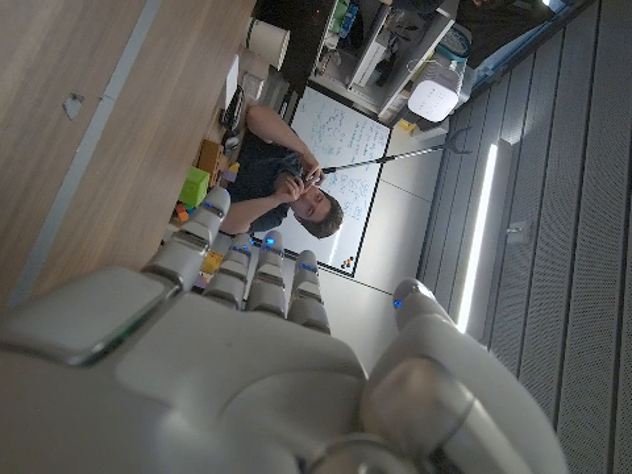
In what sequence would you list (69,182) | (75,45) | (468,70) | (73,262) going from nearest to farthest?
(75,45) → (69,182) → (73,262) → (468,70)

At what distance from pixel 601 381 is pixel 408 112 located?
1.936m

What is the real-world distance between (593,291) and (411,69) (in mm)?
1577

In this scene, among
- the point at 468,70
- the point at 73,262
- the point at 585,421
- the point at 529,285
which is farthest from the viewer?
the point at 468,70

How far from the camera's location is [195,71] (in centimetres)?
39.8

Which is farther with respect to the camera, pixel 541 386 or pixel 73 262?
pixel 541 386

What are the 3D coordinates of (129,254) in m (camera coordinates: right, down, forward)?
(-0.234, 0.021, 0.375)

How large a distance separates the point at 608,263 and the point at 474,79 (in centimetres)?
177.0

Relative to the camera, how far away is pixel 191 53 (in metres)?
0.370

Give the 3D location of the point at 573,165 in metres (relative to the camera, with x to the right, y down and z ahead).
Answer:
(1.314, -0.337, 1.454)

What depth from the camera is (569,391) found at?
1.153m

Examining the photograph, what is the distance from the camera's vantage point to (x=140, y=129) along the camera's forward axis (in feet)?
1.009

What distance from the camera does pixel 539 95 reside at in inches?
72.13

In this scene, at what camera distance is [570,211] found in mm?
1392

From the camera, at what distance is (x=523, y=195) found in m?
1.713

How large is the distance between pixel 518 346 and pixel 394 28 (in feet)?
6.539

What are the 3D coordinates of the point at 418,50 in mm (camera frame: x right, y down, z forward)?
(682, -1143, 1946)

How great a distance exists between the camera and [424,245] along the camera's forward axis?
2.453m

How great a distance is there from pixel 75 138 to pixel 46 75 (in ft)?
0.157

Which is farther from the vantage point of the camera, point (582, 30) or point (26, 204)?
point (582, 30)

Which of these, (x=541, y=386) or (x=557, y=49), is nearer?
(x=541, y=386)

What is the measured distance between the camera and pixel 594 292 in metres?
1.182

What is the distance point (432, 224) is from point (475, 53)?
3.901ft
